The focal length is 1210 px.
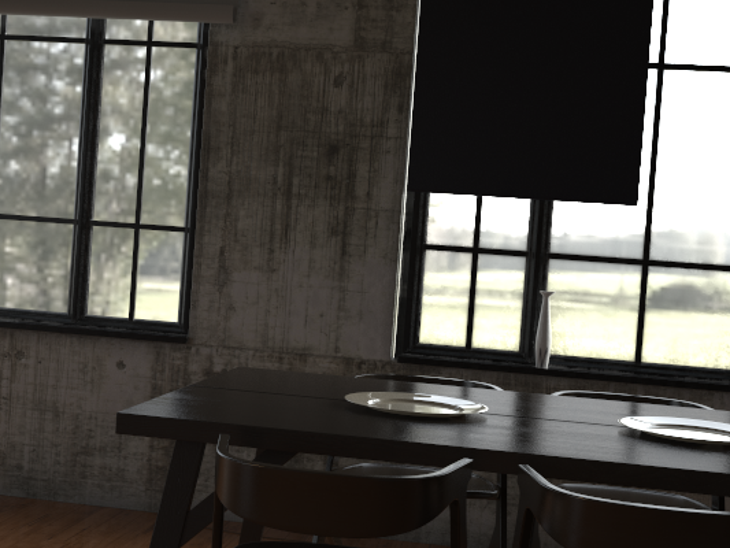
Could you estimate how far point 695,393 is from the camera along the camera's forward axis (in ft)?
20.9

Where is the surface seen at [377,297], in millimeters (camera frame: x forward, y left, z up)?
(6580, -66, -130)

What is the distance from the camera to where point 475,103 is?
6.51 metres

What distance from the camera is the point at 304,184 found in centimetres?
663

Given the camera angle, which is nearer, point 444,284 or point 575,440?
point 575,440

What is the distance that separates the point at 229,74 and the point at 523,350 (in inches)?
86.8

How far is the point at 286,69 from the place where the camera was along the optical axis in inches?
261

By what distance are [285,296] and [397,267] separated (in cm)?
64

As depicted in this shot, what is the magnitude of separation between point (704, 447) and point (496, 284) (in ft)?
8.55

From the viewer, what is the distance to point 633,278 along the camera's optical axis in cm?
649

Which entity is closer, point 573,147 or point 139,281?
point 573,147

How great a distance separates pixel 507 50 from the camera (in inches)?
255

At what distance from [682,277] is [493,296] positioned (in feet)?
3.25

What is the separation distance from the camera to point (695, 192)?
644 centimetres

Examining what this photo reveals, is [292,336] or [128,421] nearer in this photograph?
[128,421]

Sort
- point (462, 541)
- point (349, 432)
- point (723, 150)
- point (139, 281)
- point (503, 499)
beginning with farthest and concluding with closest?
point (139, 281), point (723, 150), point (503, 499), point (349, 432), point (462, 541)

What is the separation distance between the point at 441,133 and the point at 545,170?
1.93ft

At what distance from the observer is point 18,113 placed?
6962 mm

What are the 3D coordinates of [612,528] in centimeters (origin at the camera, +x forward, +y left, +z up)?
(311, -63, -64)

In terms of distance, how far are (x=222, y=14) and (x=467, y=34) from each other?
1.32 m

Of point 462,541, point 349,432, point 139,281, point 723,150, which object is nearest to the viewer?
point 462,541

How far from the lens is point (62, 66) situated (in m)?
6.92

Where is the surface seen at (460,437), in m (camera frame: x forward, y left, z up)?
(3.88, -0.30, -0.52)
